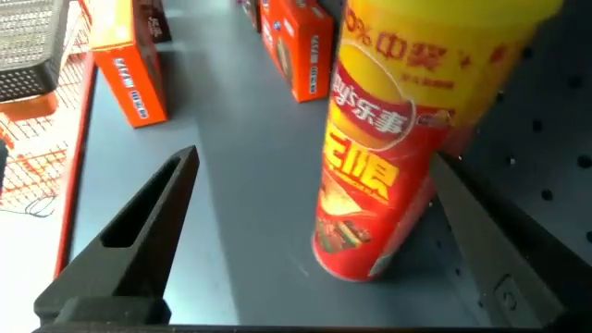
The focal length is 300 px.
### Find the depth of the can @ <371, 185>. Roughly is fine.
Approximately 15 cm.

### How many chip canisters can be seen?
Just one

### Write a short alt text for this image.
A robot gripper reaches toward a red and yellow chip canister on a grey shelf with orange boxes behind it.

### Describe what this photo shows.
A gripper's two dark fingers reach over a grey shelf, with a red and yellow Lay's chip canister standing near the right one. Small orange boxes sit farther back on the shelf, and a dark panel with holes runs along the right side. At the left, past the shelf's edge, there is a dark basket-like object and some orange mesh.

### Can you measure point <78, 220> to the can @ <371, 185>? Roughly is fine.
Approximately 27 cm.

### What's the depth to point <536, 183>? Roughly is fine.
Approximately 16 cm.

